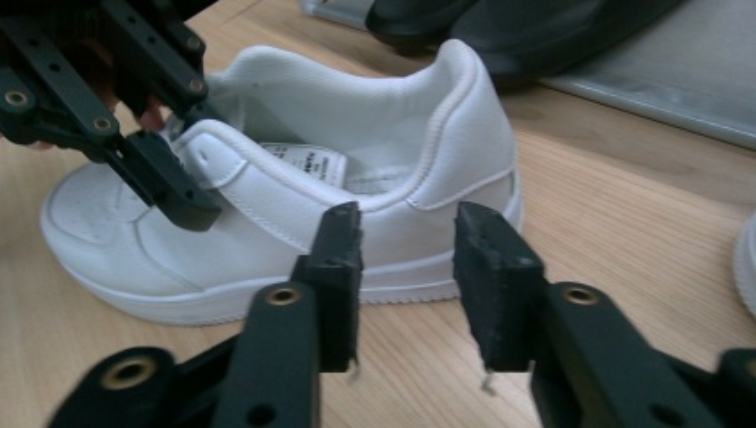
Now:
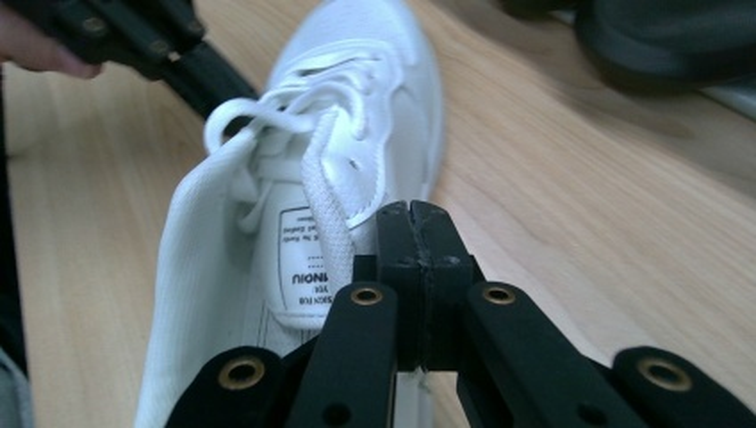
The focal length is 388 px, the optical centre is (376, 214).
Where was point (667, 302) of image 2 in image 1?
[538, 238]
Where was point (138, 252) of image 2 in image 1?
hidden
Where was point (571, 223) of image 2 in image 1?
hidden
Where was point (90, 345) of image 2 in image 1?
[48, 382]
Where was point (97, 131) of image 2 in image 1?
hidden
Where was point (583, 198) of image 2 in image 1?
hidden
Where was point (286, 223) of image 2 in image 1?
hidden
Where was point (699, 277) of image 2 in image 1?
[559, 214]
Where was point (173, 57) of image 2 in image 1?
moved
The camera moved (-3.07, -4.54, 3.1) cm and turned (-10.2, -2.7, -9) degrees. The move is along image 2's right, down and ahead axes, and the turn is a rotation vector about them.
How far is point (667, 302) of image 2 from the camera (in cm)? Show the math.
Same point in image 1: (538, 238)
Lens distortion: small
Without the rotation = (538, 238) rotated by (10.2, 2.7, 9) degrees = (559, 196)
Disparity in x = 559 - 667 = -108 px
Pixels from centre = 559 - 376 = 183 px
Depth = (focal length * move right - pixels from centre * move ahead) / disparity = (388 * (-3.07) - 183 * 3.1) / (-108) = (-1191.16 - 567.3) / (-108) = -1758.46 / (-108) = 16.3 cm
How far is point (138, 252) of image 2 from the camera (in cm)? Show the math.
Same point in image 1: hidden, so can't triangulate
Estimated depth: about 23.1 cm
